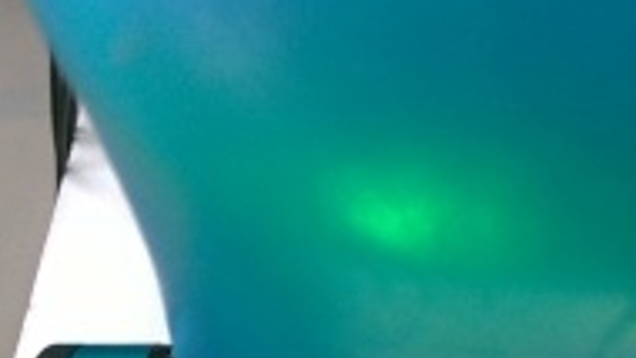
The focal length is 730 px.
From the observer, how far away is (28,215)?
1.47 meters

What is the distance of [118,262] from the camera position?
1.088ft

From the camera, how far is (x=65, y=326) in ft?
1.00

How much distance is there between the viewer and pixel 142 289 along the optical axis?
12.62 inches

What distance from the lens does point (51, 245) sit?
13.41 inches

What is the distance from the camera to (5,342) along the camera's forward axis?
47.88 inches
